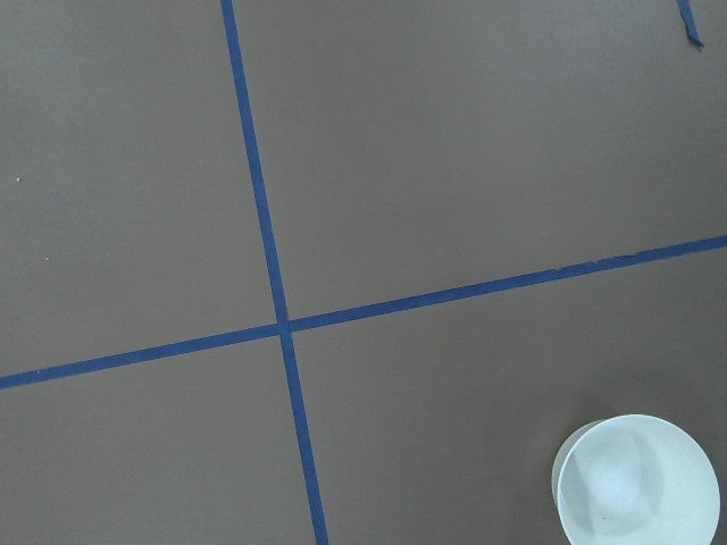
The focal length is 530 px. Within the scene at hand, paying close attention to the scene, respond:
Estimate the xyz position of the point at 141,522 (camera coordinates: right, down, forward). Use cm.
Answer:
(-18.1, 20.2, 42.8)

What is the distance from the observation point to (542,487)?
43.5cm

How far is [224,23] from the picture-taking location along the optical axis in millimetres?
471

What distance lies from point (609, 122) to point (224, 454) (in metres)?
0.44

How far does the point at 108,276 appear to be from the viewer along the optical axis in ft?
1.47

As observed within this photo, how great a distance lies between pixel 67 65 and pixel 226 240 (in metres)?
0.21

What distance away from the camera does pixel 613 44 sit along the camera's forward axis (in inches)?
18.62

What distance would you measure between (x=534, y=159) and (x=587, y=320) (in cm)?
14.7

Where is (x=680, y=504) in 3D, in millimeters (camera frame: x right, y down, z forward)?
(255, 185, 420)

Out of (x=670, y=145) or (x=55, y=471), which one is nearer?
(x=55, y=471)

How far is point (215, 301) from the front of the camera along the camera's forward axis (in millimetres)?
447

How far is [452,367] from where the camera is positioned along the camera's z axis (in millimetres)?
444

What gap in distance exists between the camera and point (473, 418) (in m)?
0.44

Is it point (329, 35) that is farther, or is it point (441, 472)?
point (329, 35)

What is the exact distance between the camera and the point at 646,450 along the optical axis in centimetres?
43.2

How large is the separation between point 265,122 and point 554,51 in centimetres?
26.6

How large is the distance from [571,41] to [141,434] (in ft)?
1.66

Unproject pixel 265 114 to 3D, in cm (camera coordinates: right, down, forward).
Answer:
(-8.6, -14.1, 46.3)

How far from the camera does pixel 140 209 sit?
0.45 meters

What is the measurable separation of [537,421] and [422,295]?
5.60 inches
